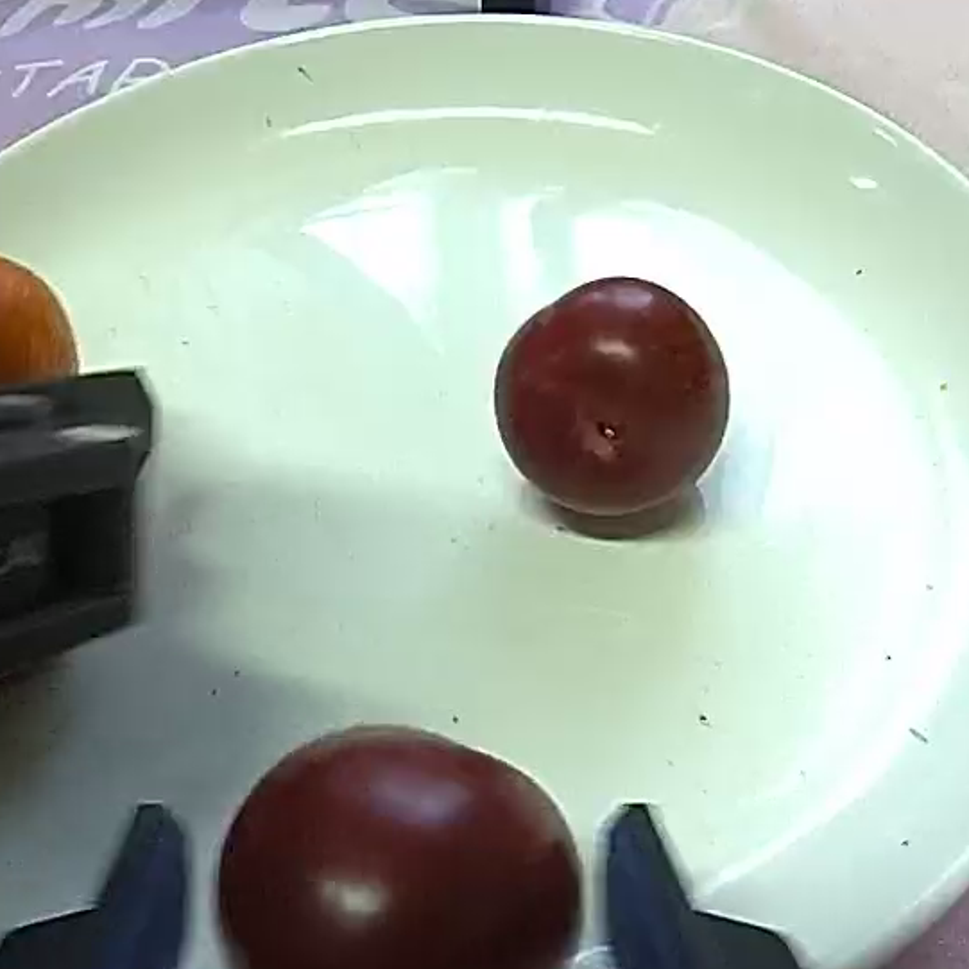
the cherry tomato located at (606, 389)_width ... 38mm.
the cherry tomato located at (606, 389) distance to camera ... 167mm.
